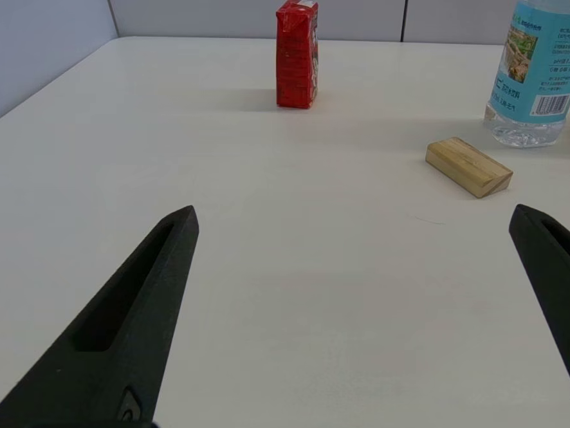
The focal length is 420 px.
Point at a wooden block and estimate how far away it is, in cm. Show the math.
Position in the image: (458, 159)
Edges: (430, 144), (503, 189)
Size in the image = √((503 − 430)² + (189 − 144)²) = 86 px
True size ≈ 6.6 cm
Distance = focal length × true size ÷ size in the image = 420 × 6.6 ÷ 86 = 32.2 cm
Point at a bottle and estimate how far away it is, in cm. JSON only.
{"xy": [555, 27], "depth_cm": 29.6}
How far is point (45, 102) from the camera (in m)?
0.414
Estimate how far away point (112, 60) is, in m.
0.515
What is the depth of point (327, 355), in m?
0.199
